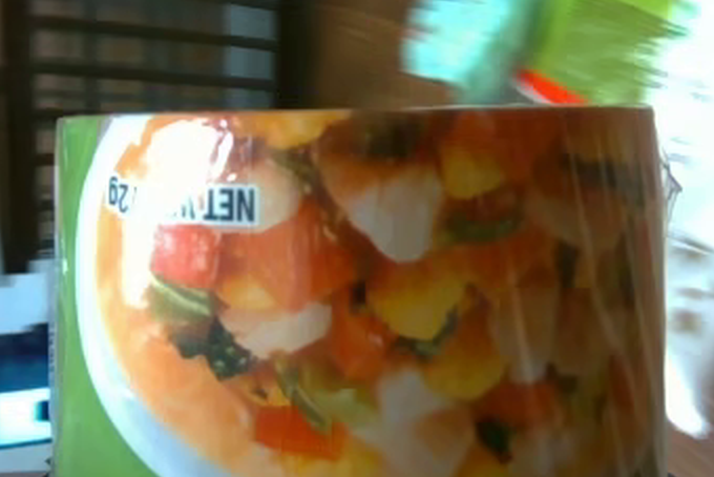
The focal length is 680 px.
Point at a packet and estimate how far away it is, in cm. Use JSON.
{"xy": [358, 333], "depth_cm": 5.8}
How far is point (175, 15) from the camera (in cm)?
58.6
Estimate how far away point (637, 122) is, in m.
0.071
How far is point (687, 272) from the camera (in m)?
0.232
